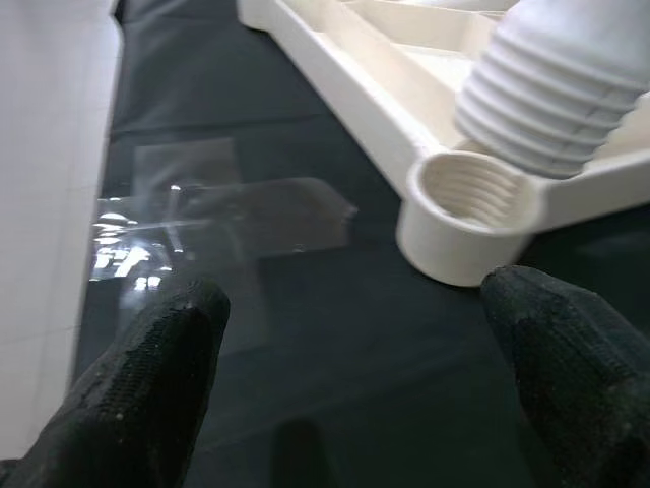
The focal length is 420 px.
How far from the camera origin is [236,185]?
207 mm

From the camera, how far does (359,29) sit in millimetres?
300

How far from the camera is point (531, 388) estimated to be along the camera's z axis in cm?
7.8

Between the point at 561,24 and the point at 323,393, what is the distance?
0.133 metres

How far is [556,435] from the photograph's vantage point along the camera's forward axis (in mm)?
71

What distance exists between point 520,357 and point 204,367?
0.204ft

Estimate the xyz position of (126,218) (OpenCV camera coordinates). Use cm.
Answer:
(-9.1, -1.3, 18.8)

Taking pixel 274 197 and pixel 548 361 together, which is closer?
pixel 548 361

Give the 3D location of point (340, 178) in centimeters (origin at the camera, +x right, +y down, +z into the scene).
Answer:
(0.7, -3.6, 21.9)

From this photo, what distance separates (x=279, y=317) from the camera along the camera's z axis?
0.504 ft

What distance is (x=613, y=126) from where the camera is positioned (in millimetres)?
131

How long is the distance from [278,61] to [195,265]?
215 mm

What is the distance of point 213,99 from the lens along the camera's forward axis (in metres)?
0.269

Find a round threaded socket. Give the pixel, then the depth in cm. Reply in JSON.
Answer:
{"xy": [467, 199], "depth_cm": 17.7}

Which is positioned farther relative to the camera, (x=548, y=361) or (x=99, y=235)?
(x=99, y=235)

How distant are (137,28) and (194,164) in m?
0.230

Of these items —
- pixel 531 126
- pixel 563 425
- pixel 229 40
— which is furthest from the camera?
pixel 229 40

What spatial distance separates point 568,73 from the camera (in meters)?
0.121
